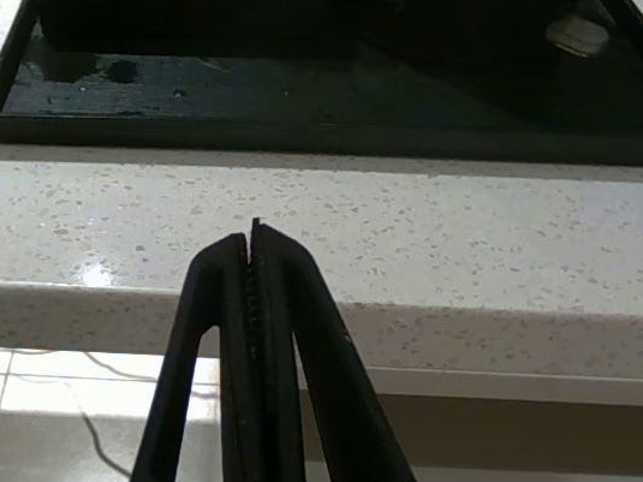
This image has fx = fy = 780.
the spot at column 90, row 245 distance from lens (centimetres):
30
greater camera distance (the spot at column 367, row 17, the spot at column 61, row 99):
spot at column 367, row 17
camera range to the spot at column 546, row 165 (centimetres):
38
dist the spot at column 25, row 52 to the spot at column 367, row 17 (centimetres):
19
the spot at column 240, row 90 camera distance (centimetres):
39
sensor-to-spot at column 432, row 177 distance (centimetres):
36
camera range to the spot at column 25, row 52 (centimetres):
40
